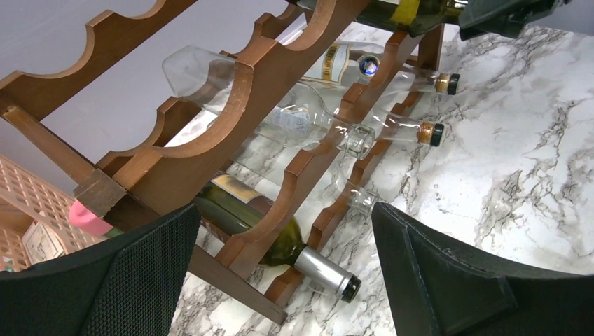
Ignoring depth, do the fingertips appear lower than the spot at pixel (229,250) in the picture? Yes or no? No
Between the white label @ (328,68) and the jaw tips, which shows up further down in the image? The jaw tips
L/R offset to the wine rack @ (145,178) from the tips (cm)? 6.5 cm to the left
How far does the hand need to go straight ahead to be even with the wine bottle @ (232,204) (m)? 0.114 m
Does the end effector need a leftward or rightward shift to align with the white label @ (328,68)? Right
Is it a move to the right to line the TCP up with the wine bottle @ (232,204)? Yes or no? No
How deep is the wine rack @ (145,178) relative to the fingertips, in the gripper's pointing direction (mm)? 7 mm
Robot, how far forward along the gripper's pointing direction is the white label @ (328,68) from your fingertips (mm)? 335 mm
